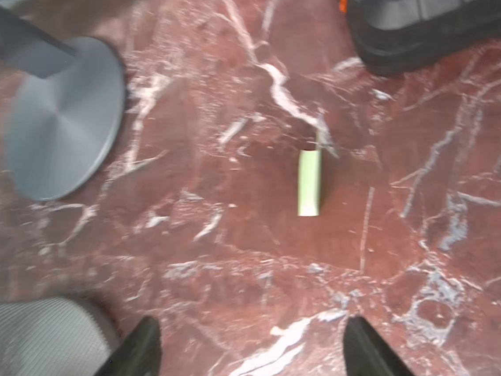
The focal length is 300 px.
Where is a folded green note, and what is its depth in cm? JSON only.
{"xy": [309, 182], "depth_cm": 22.8}
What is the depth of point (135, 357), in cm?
7.6
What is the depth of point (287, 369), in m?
0.223
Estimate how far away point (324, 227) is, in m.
0.236
